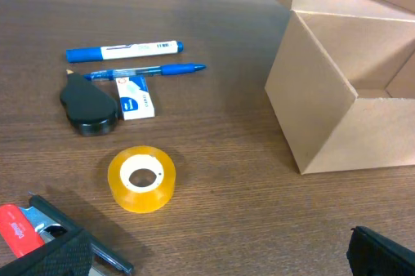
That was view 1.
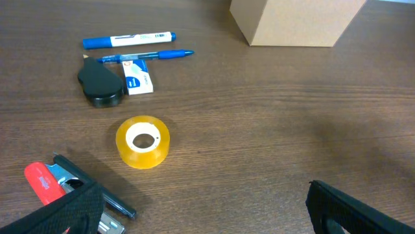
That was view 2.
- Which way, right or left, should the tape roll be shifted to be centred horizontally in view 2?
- right
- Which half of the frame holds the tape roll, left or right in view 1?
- left
